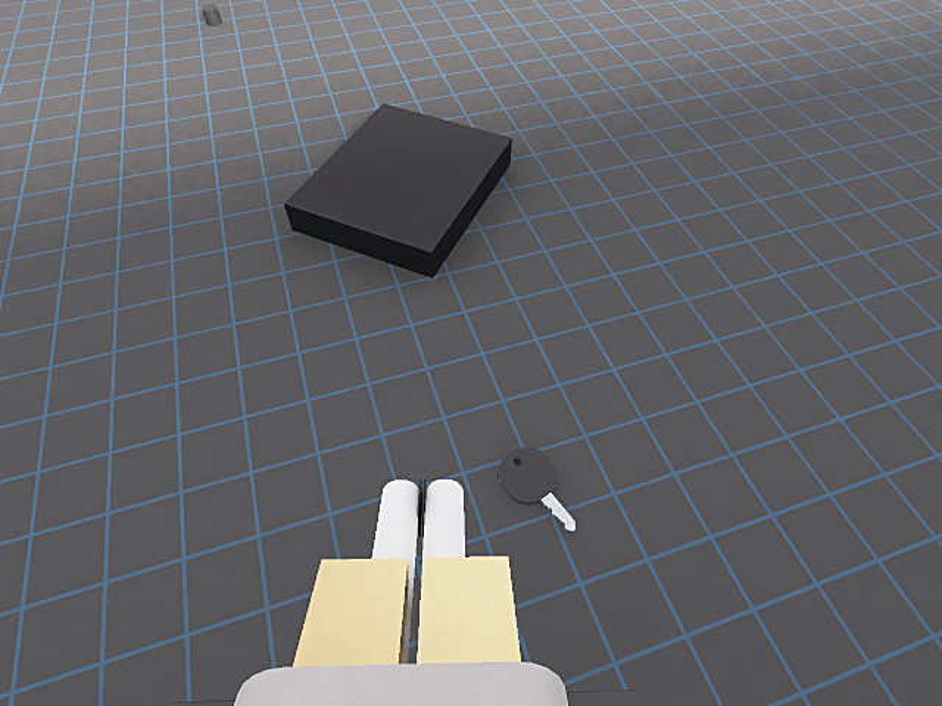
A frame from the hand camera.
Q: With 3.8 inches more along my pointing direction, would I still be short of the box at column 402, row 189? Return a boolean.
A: true
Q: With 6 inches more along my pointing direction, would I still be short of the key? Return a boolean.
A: false
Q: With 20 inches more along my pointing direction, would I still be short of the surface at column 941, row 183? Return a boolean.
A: false
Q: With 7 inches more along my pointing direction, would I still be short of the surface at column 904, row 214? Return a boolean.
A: true
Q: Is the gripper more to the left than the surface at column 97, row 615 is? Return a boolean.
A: false
